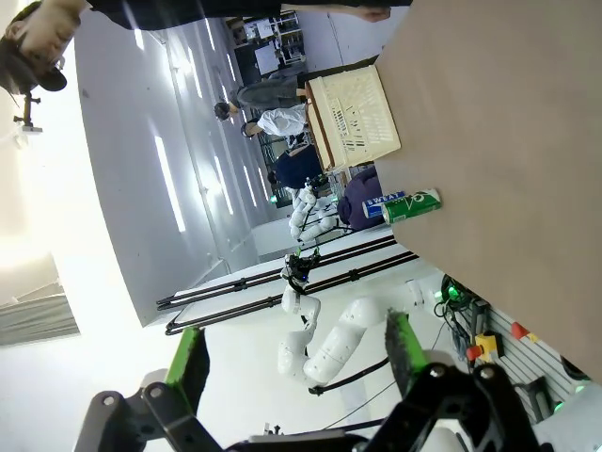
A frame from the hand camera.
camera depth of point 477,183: 53.9 centimetres
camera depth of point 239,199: 567.9 centimetres
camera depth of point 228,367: 193.4 centimetres
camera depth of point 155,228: 296.2 centimetres
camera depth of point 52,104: 209.1 centimetres
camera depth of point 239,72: 689.6 centimetres
